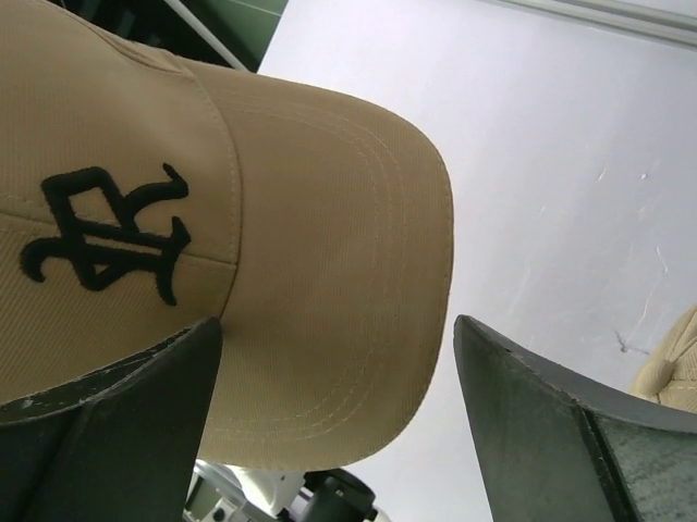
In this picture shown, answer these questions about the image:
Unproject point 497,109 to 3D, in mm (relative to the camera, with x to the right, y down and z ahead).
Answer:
(252, -264, 719)

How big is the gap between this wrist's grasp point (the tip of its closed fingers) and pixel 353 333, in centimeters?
0.7

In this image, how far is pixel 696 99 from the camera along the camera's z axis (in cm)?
63.7

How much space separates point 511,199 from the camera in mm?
708

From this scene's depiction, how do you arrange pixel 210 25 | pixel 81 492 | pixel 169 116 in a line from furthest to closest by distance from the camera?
pixel 210 25 > pixel 169 116 > pixel 81 492

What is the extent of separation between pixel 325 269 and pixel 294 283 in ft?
0.038

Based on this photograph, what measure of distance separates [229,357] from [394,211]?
7.8cm

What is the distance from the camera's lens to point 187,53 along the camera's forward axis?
1.888 metres

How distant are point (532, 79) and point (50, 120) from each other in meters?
0.750

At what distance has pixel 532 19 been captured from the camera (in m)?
0.708

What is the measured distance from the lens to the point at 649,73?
0.656 meters

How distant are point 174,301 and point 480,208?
2.157 ft

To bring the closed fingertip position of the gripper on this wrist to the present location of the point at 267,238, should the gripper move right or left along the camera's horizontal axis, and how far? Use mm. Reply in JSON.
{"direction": "left", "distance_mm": 24}

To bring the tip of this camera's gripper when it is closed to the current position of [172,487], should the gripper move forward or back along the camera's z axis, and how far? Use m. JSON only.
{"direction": "back", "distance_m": 0.045}

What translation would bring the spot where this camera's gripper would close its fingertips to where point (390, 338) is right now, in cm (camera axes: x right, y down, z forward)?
(1.9, 0.6, 0.2)

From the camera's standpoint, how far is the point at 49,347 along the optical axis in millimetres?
122

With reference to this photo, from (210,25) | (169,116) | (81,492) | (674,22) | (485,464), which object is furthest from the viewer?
(210,25)

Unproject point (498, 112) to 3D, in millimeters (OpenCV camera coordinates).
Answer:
(254, -258, 719)

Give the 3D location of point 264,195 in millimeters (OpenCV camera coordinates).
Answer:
(-29, -24, 148)

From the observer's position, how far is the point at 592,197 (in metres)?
0.672

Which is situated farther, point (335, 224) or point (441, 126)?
point (441, 126)

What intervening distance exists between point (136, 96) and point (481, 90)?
2.306 feet

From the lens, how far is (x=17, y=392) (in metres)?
0.121

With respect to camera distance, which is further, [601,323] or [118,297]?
[601,323]

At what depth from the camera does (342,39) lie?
804 mm

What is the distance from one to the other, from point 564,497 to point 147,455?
83 millimetres
